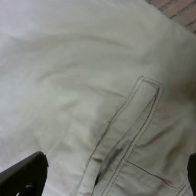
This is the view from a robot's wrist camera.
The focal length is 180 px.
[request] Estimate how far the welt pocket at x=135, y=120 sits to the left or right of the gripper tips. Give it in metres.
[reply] From here, 0.016 metres right.
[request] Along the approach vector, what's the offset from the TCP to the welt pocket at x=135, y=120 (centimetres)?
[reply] 6.3 centimetres forward.
